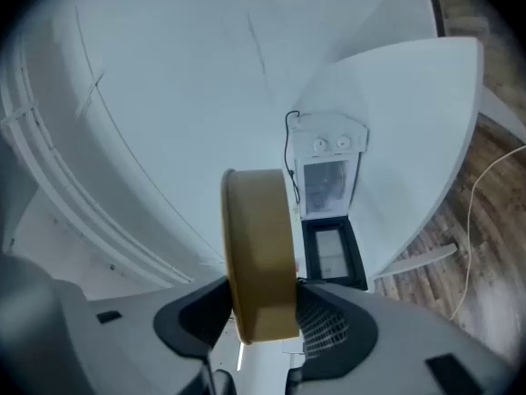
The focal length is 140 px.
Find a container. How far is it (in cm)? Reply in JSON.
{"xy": [260, 256], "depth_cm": 9.8}
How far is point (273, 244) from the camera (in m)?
0.10
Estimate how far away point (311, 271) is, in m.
0.53
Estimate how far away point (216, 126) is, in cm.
76.1
